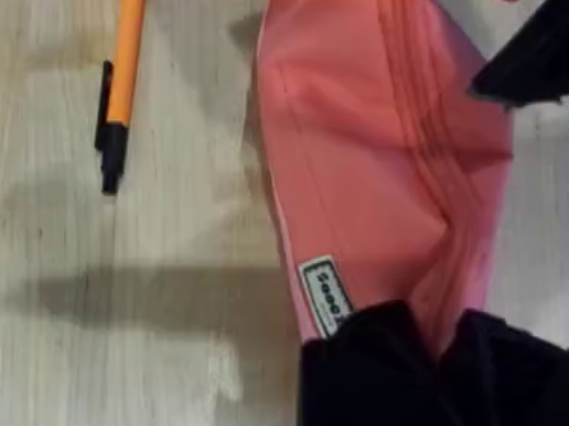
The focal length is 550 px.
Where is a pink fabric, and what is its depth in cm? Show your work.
Location: (388, 148)
Opposite edges: (271, 173), (507, 173)
Span in the image = 507 - 271 = 236 px
True span ~ 9.4 cm
Distance from the camera = focal length * true span / span in the image = 550 * 9.4 / 236 = 21.9 cm
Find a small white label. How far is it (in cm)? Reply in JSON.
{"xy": [317, 271], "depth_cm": 22.5}
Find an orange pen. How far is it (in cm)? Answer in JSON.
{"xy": [114, 116], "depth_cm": 25.5}
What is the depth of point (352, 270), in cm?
21.8
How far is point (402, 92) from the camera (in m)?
0.219
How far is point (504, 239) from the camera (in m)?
0.279
